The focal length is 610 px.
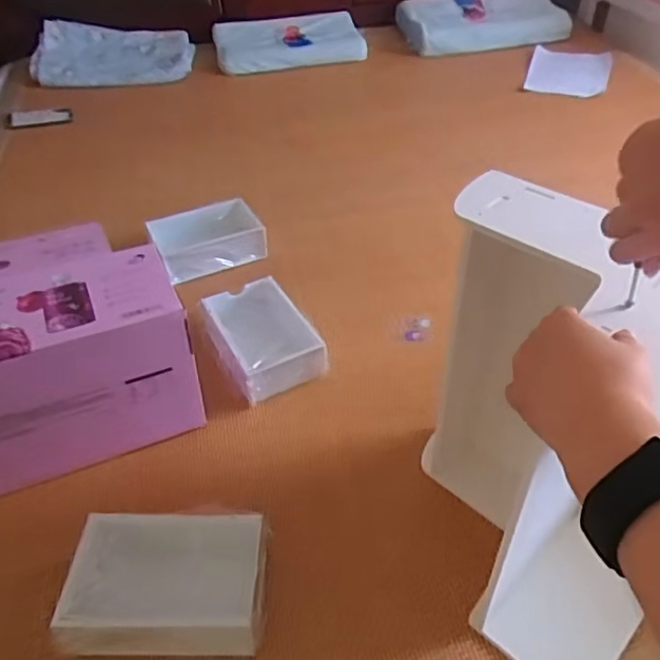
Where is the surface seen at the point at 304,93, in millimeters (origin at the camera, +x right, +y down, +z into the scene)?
(-71, -654, 1673)

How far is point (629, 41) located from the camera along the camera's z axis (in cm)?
190.1

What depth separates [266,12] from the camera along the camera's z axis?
185.0 cm

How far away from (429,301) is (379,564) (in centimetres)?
54.1

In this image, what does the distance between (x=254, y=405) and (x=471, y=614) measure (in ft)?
1.257

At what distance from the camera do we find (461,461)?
29.16 inches

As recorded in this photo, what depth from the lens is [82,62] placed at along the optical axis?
171.4cm

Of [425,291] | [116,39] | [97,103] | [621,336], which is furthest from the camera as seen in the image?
[116,39]

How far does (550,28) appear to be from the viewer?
72.82 inches

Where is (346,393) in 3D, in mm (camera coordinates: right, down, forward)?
(23, 91, 869)

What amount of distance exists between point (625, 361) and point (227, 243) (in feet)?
2.695

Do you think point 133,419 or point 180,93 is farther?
point 180,93

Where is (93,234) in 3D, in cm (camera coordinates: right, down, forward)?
(-31.7, -12.8, 81.0)

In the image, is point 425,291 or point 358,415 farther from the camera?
point 425,291

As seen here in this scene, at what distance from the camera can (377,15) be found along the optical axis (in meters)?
2.004

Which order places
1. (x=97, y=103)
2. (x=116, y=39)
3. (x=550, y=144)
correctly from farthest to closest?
(x=116, y=39) → (x=97, y=103) → (x=550, y=144)

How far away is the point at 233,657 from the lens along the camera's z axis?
0.592 metres

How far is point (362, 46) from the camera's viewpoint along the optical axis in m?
1.758

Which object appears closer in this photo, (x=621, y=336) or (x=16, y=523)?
(x=621, y=336)

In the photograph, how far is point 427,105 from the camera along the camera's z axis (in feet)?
5.421

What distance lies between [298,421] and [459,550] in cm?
26.5

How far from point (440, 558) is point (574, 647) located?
15.2cm

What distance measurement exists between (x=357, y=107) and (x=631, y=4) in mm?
870
